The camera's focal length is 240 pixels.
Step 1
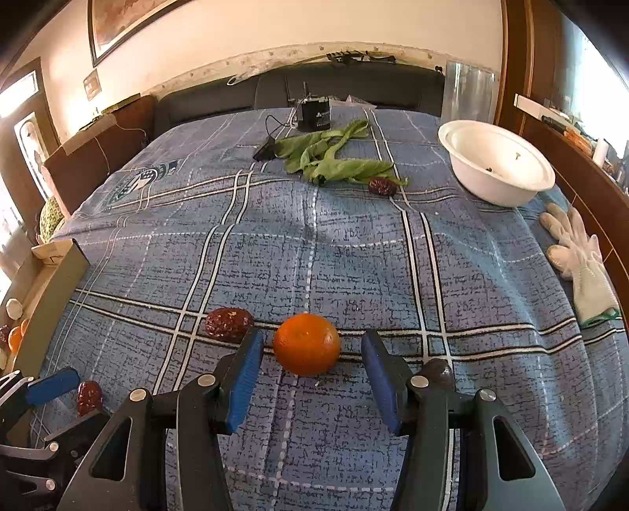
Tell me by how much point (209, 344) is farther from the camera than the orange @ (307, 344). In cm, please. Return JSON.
{"answer_cm": 2.4}
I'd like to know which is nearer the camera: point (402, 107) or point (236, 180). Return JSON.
{"answer": "point (236, 180)"}
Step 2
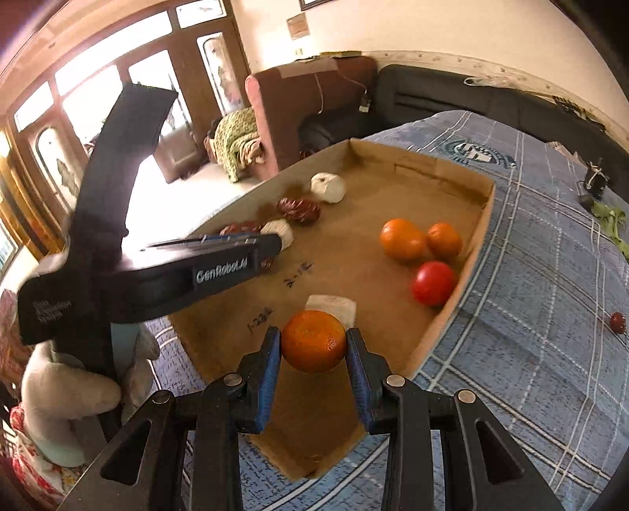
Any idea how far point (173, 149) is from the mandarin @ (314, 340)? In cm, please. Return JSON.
{"answer_cm": 327.3}
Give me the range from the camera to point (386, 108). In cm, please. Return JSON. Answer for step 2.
{"answer_cm": 122.7}
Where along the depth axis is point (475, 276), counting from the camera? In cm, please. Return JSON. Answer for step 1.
{"answer_cm": 13.6}
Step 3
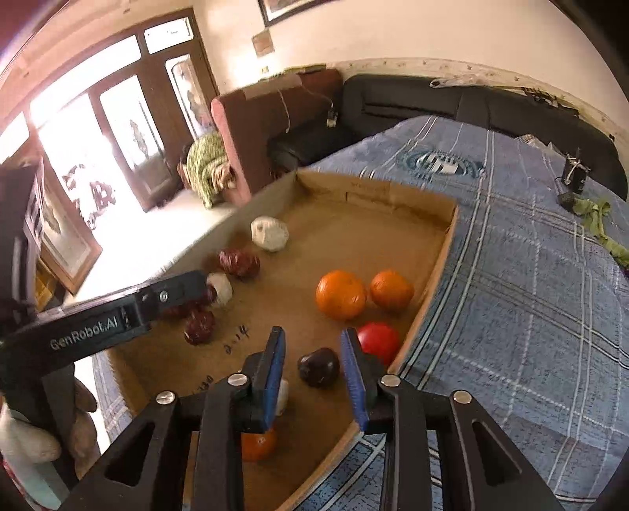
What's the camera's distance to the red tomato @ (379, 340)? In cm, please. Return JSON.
{"answer_cm": 12.9}
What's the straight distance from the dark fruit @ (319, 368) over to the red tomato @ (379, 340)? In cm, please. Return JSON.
{"answer_cm": 3.9}
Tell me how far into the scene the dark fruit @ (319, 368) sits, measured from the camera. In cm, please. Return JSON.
{"answer_cm": 13.3}
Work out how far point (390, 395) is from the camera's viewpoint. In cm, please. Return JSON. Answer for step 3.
{"answer_cm": 6.4}
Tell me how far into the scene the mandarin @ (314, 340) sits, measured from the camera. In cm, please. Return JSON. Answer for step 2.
{"answer_cm": 10.5}
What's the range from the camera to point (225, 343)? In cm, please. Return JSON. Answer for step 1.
{"answer_cm": 13.2}
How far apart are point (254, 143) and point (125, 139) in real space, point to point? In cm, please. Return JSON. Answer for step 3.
{"answer_cm": 216.6}
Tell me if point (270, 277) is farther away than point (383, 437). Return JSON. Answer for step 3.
{"answer": true}
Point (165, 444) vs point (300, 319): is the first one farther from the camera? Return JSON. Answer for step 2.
{"answer": false}
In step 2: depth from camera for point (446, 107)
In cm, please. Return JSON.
{"answer_cm": 94.1}
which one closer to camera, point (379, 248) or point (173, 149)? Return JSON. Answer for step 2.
{"answer": "point (379, 248)"}
